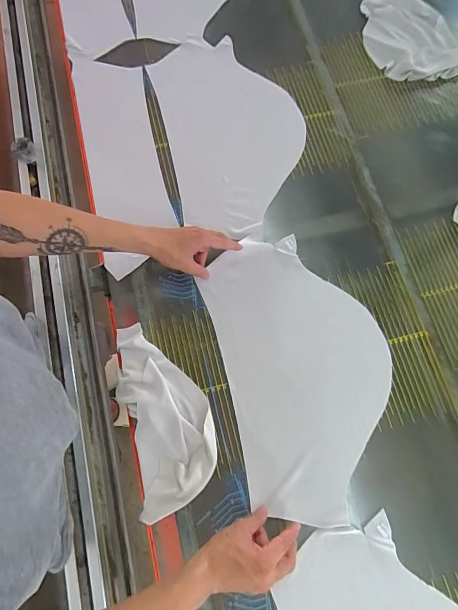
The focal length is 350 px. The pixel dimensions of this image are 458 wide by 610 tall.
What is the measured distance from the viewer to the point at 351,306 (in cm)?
64.4

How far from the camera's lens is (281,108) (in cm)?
70.4

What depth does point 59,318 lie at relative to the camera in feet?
1.99

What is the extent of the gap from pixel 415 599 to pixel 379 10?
1.24m

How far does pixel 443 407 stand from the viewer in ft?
2.02

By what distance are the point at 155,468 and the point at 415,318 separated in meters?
0.53

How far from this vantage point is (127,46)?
0.78m

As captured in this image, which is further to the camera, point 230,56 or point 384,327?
point 230,56

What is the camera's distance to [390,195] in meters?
0.75

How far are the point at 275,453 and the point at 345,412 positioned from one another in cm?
14.1

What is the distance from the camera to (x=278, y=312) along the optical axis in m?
0.66

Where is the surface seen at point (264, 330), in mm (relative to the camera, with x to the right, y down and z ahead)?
(66, 47, 657)

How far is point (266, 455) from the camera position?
0.60 meters

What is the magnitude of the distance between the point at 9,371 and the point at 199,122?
0.61m

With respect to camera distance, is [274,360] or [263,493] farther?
[274,360]

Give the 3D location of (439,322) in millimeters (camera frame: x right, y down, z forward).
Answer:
(392, 33, 652)

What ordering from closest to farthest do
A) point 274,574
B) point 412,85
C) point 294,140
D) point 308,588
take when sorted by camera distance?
point 274,574
point 308,588
point 294,140
point 412,85

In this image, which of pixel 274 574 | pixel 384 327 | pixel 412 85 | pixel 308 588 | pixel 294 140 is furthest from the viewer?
pixel 412 85

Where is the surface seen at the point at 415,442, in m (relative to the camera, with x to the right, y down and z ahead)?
(0.315, 0.232, 0.597)

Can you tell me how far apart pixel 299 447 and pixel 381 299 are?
1.011ft

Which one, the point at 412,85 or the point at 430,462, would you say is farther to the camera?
the point at 412,85

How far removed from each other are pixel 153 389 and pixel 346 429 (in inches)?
13.16

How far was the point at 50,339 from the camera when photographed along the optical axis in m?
0.60
